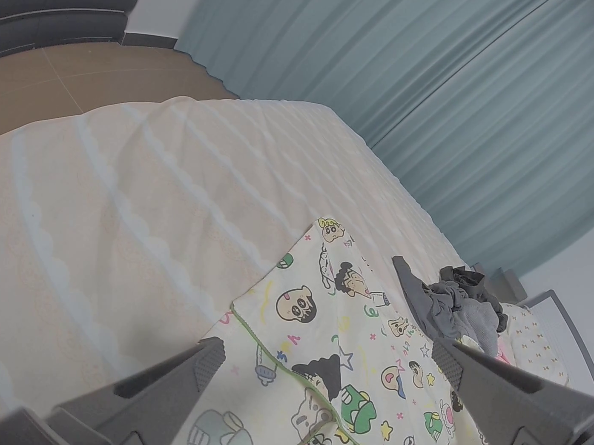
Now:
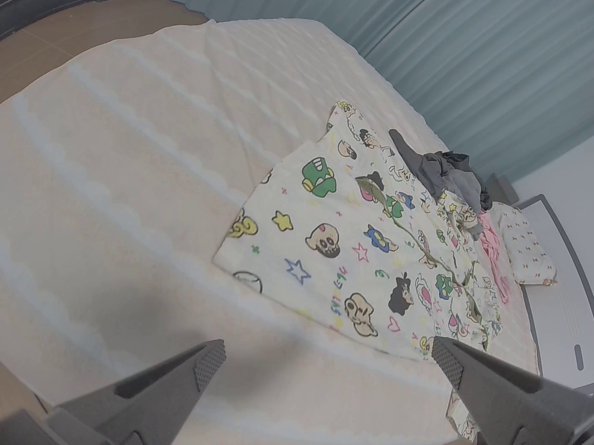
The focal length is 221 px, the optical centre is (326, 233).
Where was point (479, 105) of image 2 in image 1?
[488, 199]
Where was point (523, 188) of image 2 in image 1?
[531, 282]
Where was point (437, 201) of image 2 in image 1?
hidden
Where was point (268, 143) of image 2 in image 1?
hidden
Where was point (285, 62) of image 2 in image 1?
[258, 167]
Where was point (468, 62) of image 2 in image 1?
[479, 154]
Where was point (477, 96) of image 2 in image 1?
[486, 190]
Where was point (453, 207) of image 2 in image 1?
hidden
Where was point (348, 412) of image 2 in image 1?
out of view
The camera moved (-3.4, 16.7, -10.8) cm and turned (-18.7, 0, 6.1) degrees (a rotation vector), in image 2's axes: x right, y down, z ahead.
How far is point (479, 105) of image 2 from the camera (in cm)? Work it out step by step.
Match in image 1: (488, 199)
Lens distortion: too large to triangulate
Depth by eye ≈ 124.4 cm
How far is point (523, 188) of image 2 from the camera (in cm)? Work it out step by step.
Match in image 1: (531, 282)
Lens distortion: too large to triangulate
Depth by eye ≈ 152.5 cm
